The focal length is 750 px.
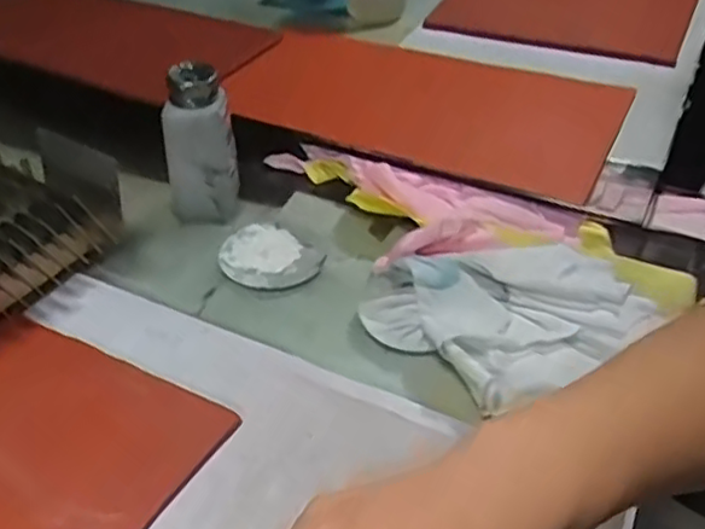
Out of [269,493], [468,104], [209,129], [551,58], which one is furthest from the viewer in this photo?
[468,104]

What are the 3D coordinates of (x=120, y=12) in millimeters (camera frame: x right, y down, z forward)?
(-312, -338, 988)

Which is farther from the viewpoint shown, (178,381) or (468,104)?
(468,104)

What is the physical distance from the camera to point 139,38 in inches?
38.95

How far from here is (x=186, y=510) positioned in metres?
0.42

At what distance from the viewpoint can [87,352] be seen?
0.51 metres

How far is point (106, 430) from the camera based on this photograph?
0.45 m

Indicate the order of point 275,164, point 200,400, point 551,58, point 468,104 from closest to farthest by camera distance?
point 200,400, point 275,164, point 551,58, point 468,104

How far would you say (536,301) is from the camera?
51.9cm

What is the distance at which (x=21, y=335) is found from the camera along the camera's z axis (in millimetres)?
522

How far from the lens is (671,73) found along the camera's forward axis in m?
0.81

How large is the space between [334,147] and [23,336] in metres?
0.33

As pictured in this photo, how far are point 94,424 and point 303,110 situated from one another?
633 millimetres

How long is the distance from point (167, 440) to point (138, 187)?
327 millimetres

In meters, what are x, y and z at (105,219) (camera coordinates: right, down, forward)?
(-0.193, -0.035, 0.574)

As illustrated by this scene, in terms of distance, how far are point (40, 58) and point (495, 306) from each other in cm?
86.1

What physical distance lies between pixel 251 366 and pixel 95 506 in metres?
0.14

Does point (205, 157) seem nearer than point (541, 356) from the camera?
No

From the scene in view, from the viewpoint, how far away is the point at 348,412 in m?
0.48

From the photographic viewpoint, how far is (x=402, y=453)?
0.45 m

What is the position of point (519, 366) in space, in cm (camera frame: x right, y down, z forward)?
(10.5, 6.4, 47.9)

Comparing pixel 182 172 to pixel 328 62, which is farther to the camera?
pixel 328 62

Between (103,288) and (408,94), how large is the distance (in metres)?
0.49
